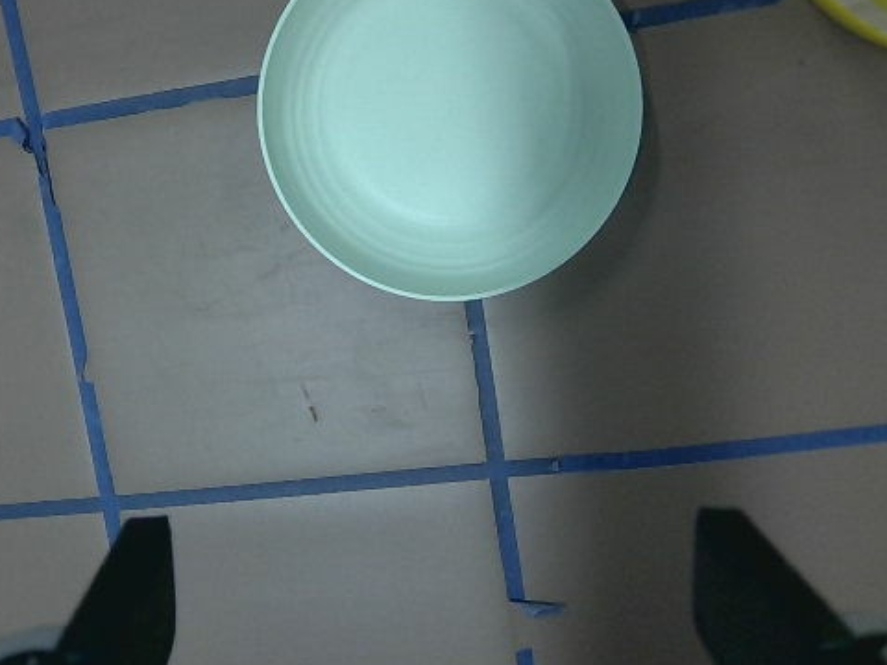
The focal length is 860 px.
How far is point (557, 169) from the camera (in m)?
0.462
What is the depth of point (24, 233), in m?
0.519
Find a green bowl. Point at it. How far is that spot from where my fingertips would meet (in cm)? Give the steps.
Where the fingertips would meet: at (428, 537), depth: about 16.0 cm
Green bowl: at (453, 106), depth: about 46.7 cm
Ahead = object depth - fingertip depth = 46.7 - 16.0 = 30.7 cm
Right of the fingertips: about 3.8 cm
Down from the fingertips: about -12.5 cm
Straight-line distance = sqrt(ahead^2 + right^2 + down^2) = sqrt(30.7^2 + 3.8^2 + (-12.5)^2) = 33.4 cm
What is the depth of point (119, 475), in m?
0.531
